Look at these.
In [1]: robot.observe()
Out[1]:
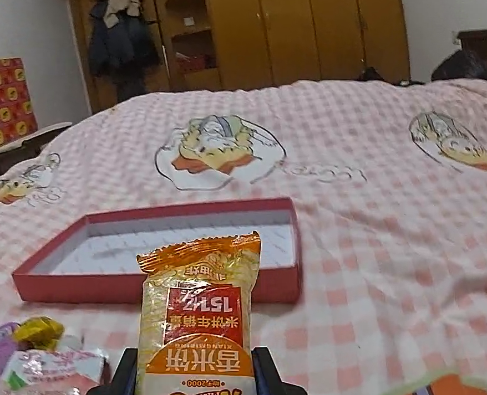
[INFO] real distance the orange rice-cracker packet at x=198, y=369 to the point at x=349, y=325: 0.16m
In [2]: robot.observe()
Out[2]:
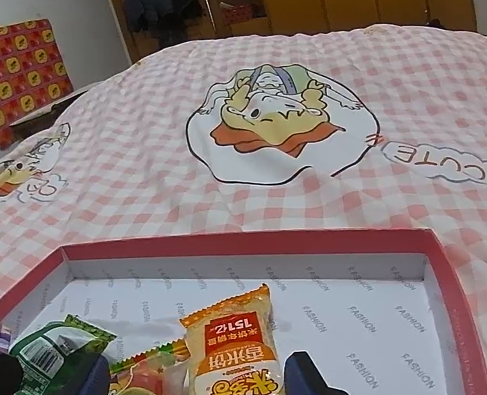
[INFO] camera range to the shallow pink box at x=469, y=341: 0.11m
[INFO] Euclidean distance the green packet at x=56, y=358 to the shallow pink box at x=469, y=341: 0.19m
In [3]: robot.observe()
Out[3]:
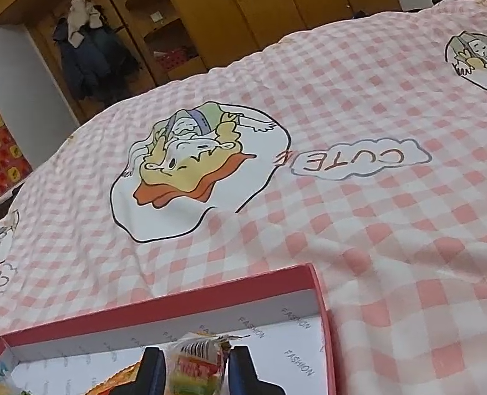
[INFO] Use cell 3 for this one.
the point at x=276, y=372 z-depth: 0.15m
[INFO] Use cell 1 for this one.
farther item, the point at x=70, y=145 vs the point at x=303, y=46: the point at x=303, y=46
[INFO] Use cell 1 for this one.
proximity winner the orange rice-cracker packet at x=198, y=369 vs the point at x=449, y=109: the orange rice-cracker packet at x=198, y=369
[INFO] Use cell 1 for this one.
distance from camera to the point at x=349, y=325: 0.22m
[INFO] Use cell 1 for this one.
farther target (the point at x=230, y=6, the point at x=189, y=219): the point at x=230, y=6
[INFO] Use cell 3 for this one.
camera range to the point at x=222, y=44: 2.37m
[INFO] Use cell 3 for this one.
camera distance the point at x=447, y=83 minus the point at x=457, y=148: 0.14m
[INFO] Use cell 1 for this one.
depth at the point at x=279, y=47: 2.59m
